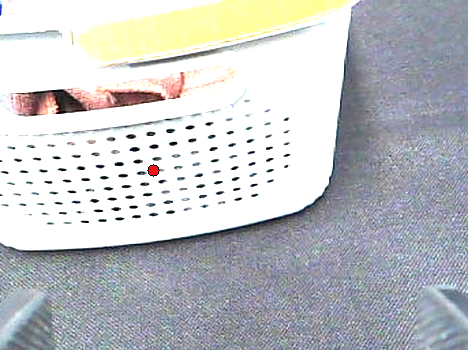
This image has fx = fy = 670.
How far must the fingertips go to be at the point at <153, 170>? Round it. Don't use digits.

Twenty-five centimetres.

